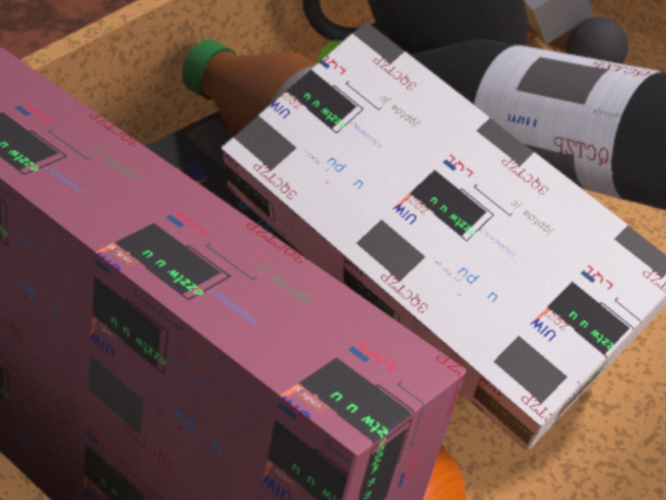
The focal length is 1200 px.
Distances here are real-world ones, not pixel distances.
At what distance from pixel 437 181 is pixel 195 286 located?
149 mm

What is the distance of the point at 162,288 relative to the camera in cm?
38.4

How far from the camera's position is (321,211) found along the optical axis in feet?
1.622

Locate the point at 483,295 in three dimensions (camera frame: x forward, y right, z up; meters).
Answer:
(0.478, 0.059, -0.018)

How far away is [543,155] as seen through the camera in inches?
22.34

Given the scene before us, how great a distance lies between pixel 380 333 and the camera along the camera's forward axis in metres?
0.385

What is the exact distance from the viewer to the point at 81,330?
0.419m

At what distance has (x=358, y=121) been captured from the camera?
1.682 ft

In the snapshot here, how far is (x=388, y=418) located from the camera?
0.356m

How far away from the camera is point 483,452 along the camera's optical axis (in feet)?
1.922

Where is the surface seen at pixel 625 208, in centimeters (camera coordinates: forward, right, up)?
(72.2, 17.3, 2.4)

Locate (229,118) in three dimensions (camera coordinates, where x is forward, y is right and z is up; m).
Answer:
(0.615, -0.053, 0.067)

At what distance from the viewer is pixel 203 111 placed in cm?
71.1
